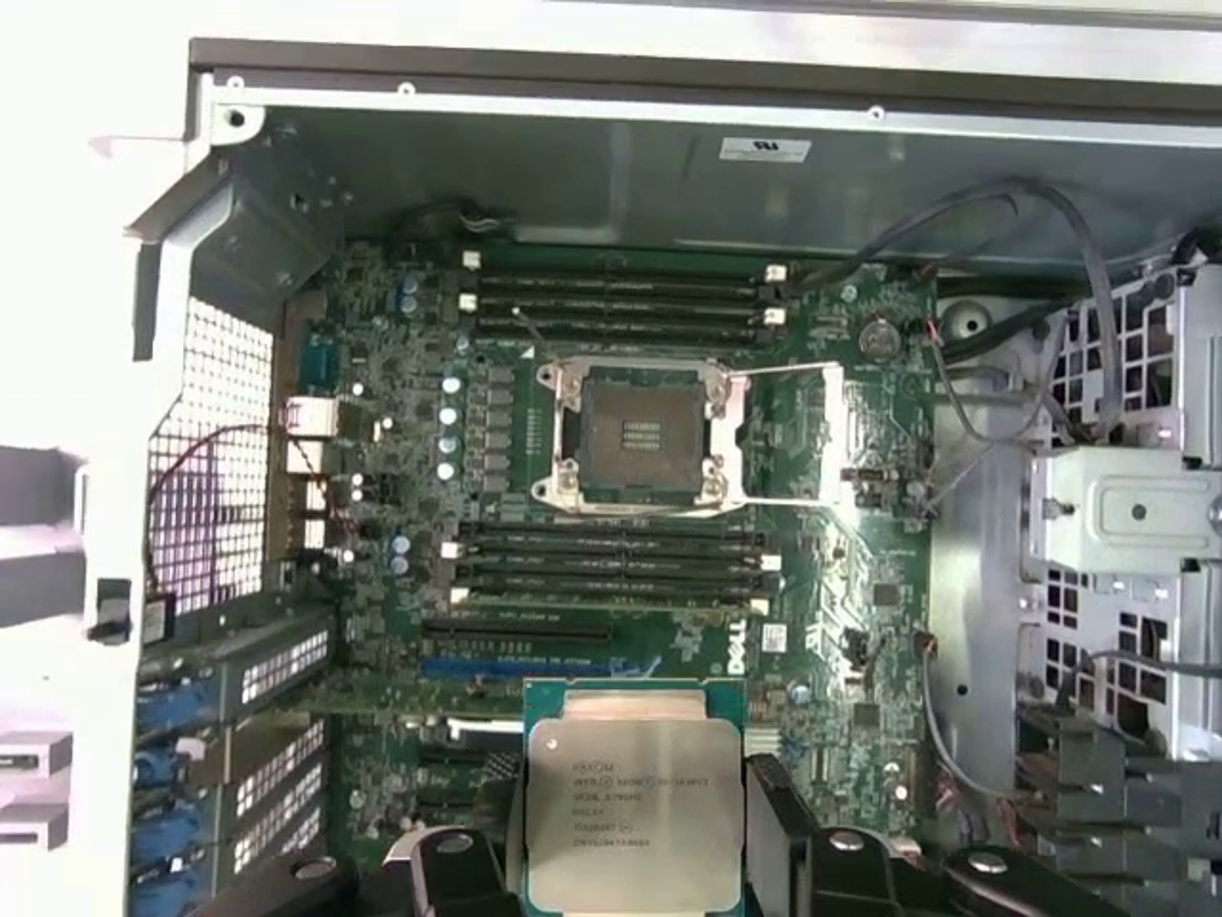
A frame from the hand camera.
- How broad is the chip at (x=642, y=430)? In inches, please.
- ~2.3in
- Estimate the camera's range to the green motherboard at (x=562, y=514). In inches, please.
- ~14.3in
- Measure the straight-line distance from the chip at (x=642, y=430) to the green motherboard at (x=562, y=514). In inches, please.
- ~2.2in
